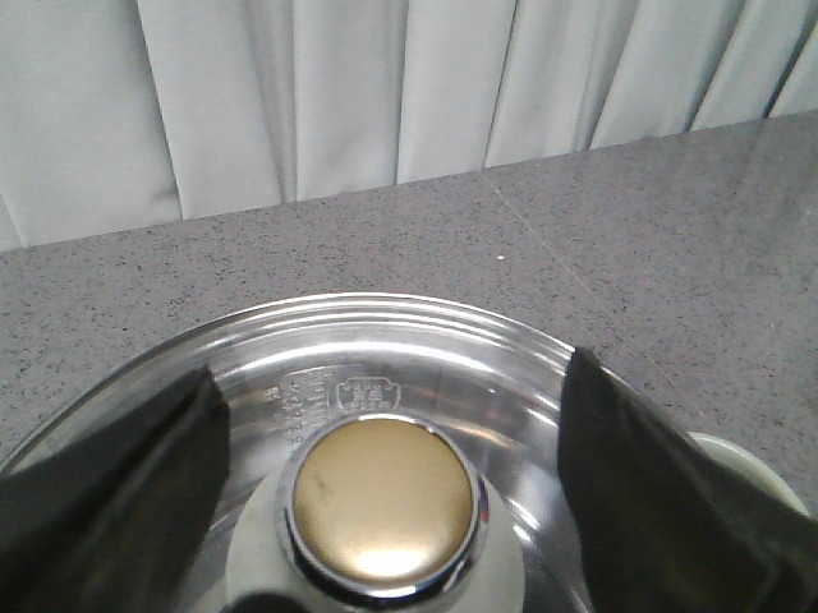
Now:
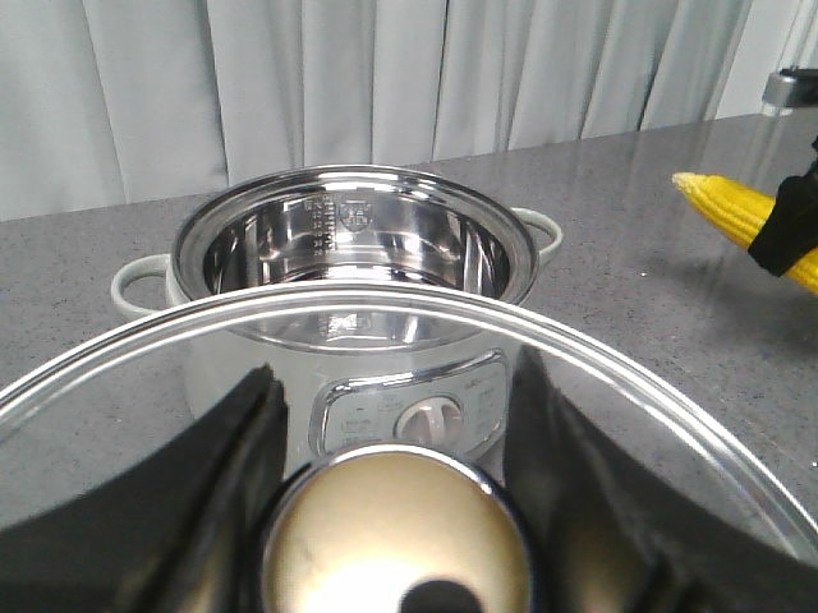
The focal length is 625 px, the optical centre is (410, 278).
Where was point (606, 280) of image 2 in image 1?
[776, 438]
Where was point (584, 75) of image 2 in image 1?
[712, 44]
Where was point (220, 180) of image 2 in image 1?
[168, 208]
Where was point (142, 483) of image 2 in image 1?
on the gripper
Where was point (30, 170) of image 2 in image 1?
out of view
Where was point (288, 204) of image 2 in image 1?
hidden
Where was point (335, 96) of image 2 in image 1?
[345, 83]
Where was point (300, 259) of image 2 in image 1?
hidden
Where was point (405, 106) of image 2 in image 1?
[451, 95]
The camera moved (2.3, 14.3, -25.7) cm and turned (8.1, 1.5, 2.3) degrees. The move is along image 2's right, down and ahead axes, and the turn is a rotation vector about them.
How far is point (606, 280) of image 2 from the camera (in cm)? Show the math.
Match in image 1: (776, 438)
Lens distortion: small
Without the rotation = (776, 438) rotated by (-8.1, -1.5, -2.3) degrees = (779, 518)
Parallax in y = 518 - 280 = 238 px
Pixels from centre = 518 - 278 = 240 px
Depth = (focal length * move down - pixels from centre * move ahead) / parallax = (625 * 14.3 - 240 * (-25.7)) / 238 = (8937.5 - (-6168)) / 238 = 15105.5 / 238 = 63.5 cm
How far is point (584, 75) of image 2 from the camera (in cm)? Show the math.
Match in image 1: (712, 44)
Lens distortion: small
Without the rotation = (712, 44) rotated by (-8.1, -1.5, -2.3) degrees = (673, 132)
Parallax in x = 673 - 584 = 89 px
Pixels from centre = 673 - 410 = 263 px
Depth = (focal length * move right - pixels from centre * move ahead) / parallax = (625 * 2.3 - 263 * (-25.7)) / 89 = (1437.5 - (-6759.1)) / 89 = 8196.6 / 89 = 92.1 cm
